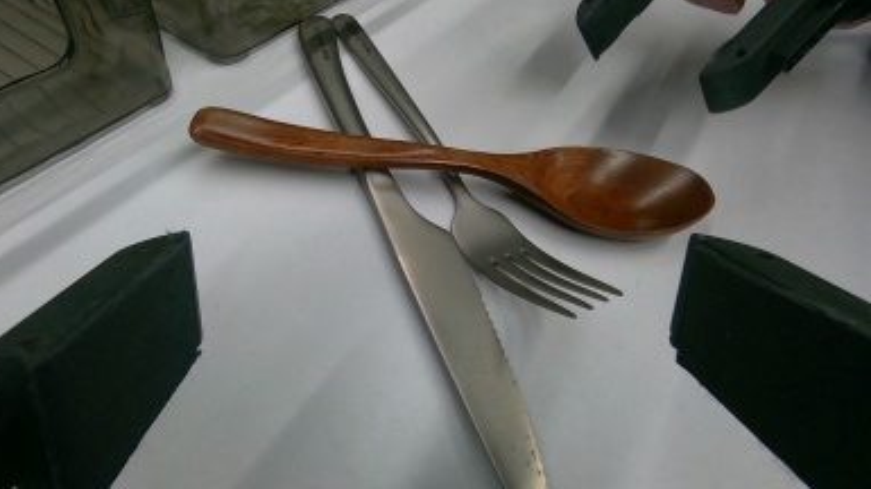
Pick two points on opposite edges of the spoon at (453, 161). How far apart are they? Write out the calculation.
Actual size ≈ 17.9 cm
Edges: (200, 110), (706, 212)
Apparent size = √((706 − 200)² + (212 − 110)²) = 516 px
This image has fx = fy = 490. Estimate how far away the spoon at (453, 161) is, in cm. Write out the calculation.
Distance = focal length × actual size / apparent size = 490 × 17.9 / 516 = 17.0 cm
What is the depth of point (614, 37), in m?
0.20
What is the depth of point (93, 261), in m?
0.15
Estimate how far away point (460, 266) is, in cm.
15.7
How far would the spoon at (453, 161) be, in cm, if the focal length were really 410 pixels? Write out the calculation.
Distance = focal length × actual size / apparent size = 410 × 17.9 / 516 = 14.2 cm
